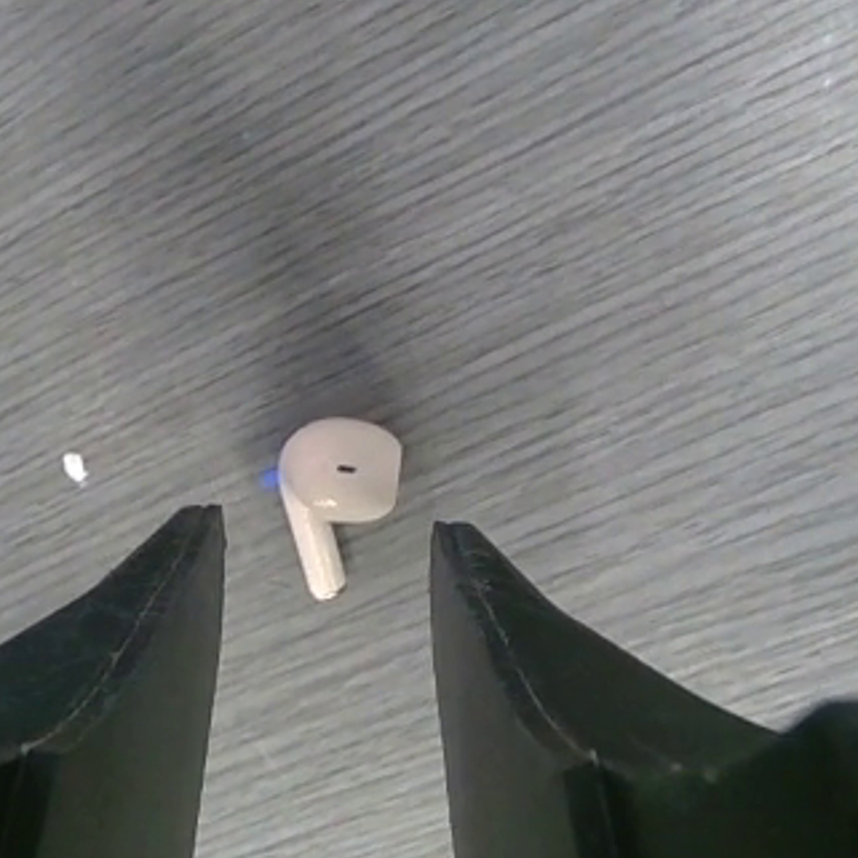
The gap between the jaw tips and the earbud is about 1.3 cm.
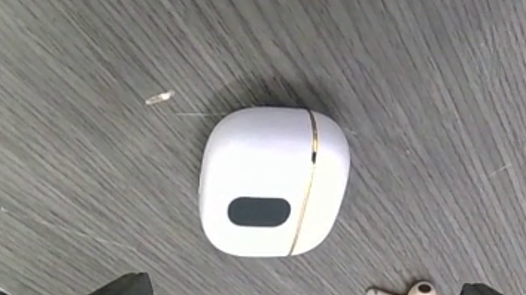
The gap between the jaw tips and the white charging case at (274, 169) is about 3.8 cm.
